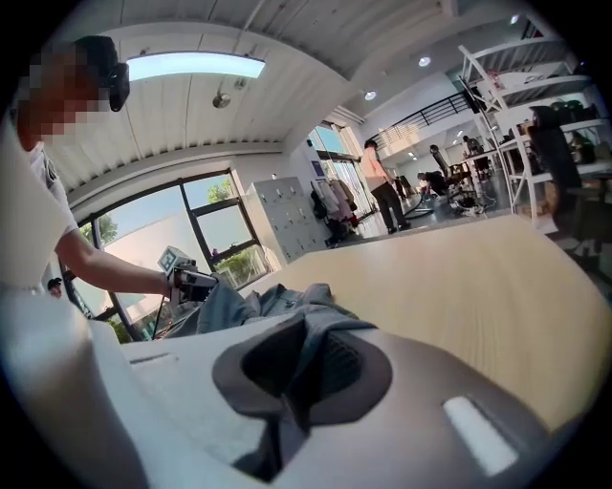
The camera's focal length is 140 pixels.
| further back: the surface at (230, 117) or the surface at (349, 251) | The surface at (230, 117) |
| the surface at (290, 112) z-depth | 197 cm |
| distance from camera to the surface at (237, 289) | 224 cm |
| estimated 3D distance, the surface at (335, 166) to the surface at (230, 117) | 365 cm |
| depth excess of the surface at (335, 166) over the surface at (435, 289) | 429 cm |
| the surface at (346, 167) distance to camera | 494 cm |
